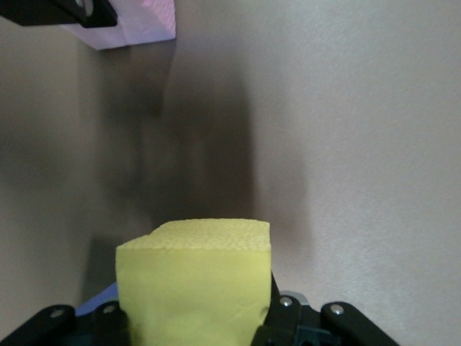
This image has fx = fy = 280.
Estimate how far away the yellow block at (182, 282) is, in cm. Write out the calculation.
Actual size ≈ 5.5 cm
Edges: (117, 282), (270, 282)
Size in the image = 270 - 117 = 153 px
Depth = focal length · actual size / size in the image = 280 · 5.5 / 153 = 10.1 cm
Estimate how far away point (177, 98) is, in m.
0.190
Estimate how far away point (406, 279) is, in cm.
16.5
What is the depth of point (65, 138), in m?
0.205
